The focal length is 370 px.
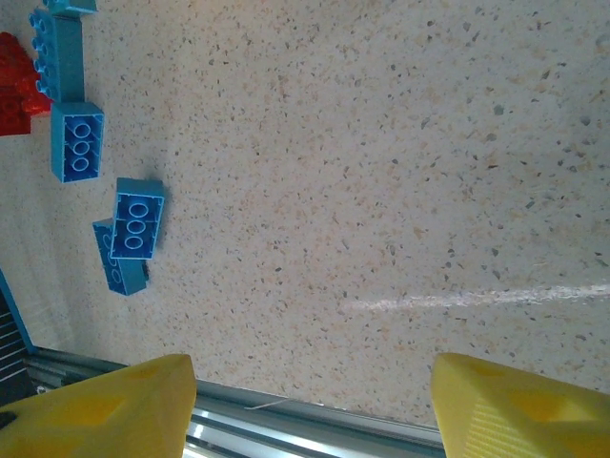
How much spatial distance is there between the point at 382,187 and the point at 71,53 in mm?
273

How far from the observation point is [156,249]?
0.31m

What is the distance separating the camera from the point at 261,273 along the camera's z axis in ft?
0.81

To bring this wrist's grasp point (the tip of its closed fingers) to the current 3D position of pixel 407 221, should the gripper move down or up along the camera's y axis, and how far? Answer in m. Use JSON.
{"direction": "up", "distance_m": 0.040}

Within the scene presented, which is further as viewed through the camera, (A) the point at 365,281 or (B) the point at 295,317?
(B) the point at 295,317

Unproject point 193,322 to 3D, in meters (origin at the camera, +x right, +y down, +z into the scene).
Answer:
(-0.095, 0.075, 0.312)

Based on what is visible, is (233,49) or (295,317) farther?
(295,317)

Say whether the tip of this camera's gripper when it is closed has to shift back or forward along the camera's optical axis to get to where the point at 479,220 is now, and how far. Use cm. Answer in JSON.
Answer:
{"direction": "forward", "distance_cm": 6.4}

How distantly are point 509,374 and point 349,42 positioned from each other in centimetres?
14.9

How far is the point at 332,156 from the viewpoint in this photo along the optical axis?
190 millimetres

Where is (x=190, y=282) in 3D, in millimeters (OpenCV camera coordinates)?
(-93, 40, 299)

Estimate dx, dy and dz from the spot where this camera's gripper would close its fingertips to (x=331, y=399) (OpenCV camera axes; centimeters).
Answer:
(1.5, 7.4, 14.9)

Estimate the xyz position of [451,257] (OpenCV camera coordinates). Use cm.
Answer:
(6.6, 1.1, 16.9)

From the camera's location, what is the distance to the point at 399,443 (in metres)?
0.23

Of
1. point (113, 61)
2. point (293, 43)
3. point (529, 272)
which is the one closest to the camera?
point (529, 272)

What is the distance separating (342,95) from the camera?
17.8 centimetres

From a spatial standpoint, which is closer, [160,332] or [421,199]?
[421,199]

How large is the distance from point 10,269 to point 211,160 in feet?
1.80

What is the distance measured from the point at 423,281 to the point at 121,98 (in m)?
0.26

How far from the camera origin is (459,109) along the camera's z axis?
150mm

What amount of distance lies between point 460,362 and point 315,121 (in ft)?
0.46

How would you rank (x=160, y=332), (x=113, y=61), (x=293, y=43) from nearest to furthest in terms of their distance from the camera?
(x=293, y=43) < (x=113, y=61) < (x=160, y=332)

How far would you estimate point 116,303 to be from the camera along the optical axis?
390 millimetres

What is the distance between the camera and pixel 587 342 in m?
0.15

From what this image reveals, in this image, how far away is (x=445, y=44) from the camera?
5.75 inches

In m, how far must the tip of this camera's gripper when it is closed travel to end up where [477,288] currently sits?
0.10

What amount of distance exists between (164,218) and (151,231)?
15mm
